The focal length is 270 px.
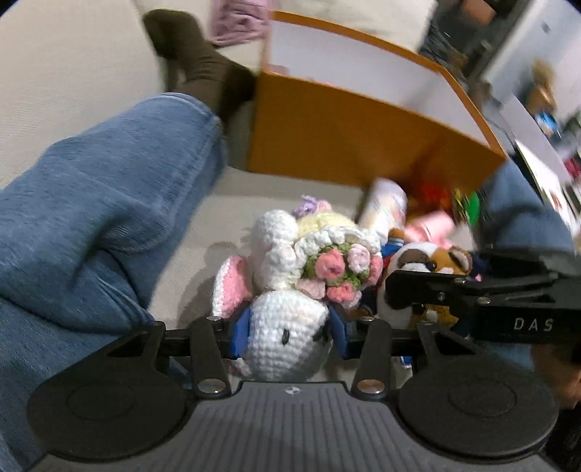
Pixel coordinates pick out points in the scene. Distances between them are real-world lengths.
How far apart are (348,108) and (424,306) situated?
165mm

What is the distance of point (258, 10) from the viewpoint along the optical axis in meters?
0.385

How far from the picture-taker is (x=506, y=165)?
345 millimetres

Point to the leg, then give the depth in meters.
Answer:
(91, 218), 0.085 meters

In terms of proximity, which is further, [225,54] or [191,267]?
[225,54]

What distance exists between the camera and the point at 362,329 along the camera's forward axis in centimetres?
10.1

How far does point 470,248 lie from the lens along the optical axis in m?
0.322

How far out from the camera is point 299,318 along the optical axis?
0.120m

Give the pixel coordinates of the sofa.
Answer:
(53, 72)

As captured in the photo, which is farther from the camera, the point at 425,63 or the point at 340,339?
the point at 425,63

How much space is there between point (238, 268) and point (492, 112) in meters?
3.015

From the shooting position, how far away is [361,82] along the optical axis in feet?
1.258

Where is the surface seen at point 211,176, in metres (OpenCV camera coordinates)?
(-0.066, -0.054, 0.213)

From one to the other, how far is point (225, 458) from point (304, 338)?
0.267ft

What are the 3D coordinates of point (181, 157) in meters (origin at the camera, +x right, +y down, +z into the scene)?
(-0.074, -0.058, 0.167)

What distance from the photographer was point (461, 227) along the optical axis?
33.4cm

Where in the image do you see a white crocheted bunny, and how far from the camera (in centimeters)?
(287, 308), 12.2 centimeters

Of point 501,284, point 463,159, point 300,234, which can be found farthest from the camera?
point 463,159

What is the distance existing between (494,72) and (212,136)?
318.1cm

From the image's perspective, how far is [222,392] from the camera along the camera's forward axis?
59mm
